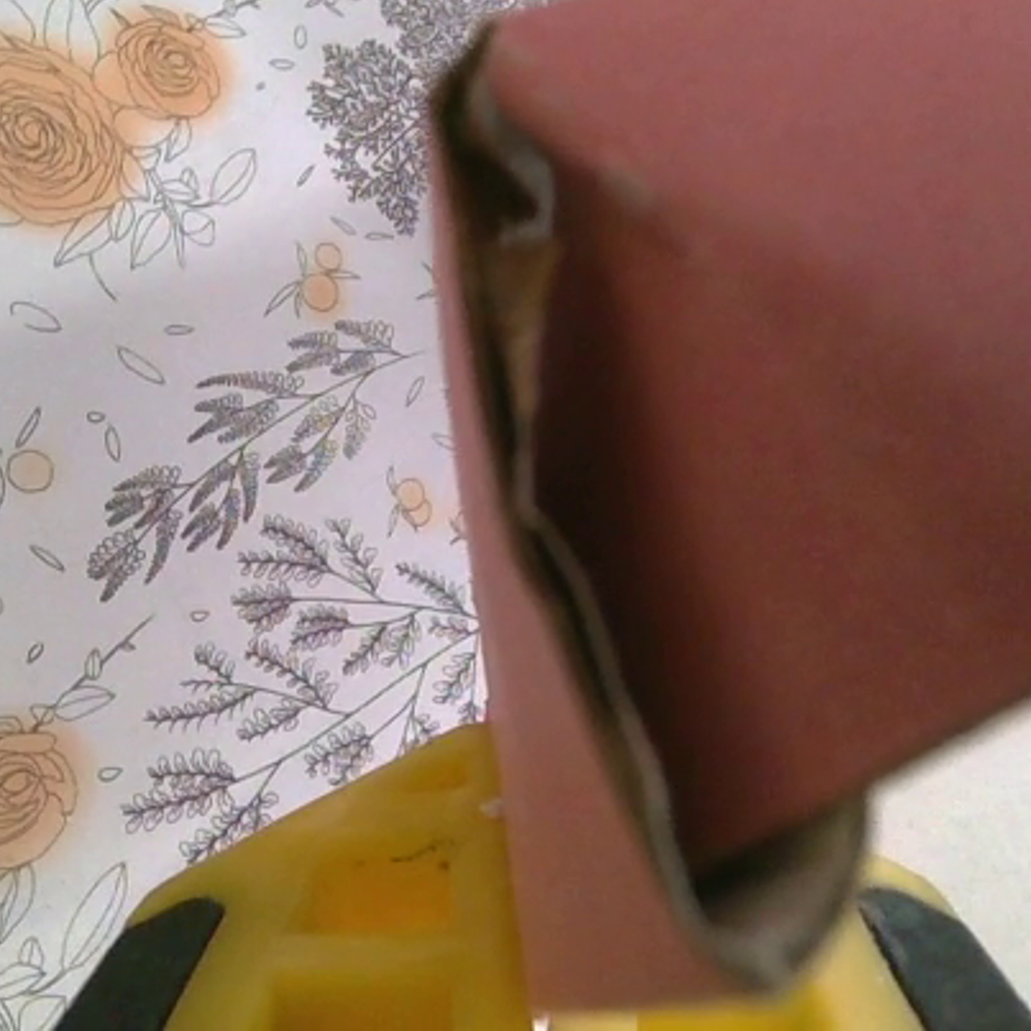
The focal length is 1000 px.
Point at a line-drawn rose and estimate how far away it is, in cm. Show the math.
Location: (29, 129)
Edge pixels: (2, 50), (60, 222)
Apparent span = √((60 - 2)² + (222 - 50)²) = 182 px
True span ≈ 4.1 cm
Depth = focal length × true span / apparent span = 1000 × 4.1 / 182 = 22.5 cm
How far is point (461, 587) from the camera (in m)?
0.281
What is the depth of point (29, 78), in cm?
22.6
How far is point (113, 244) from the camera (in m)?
0.232
